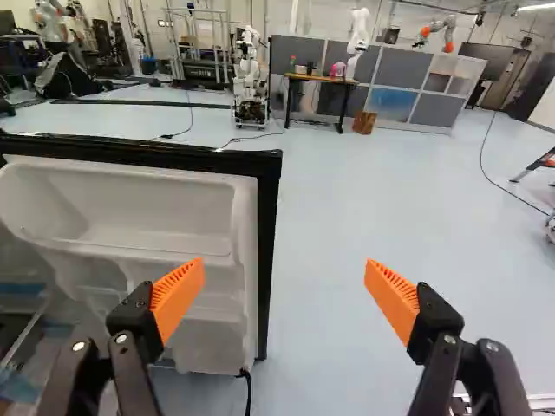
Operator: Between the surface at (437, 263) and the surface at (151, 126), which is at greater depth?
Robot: The surface at (151, 126)
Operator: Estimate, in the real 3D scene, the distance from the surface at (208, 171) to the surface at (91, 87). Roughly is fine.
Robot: 6.5 metres
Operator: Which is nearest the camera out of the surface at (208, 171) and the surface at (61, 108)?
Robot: The surface at (208, 171)
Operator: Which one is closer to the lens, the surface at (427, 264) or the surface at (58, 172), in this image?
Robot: The surface at (58, 172)
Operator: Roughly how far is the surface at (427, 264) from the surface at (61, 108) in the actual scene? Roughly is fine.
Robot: 5.7 metres
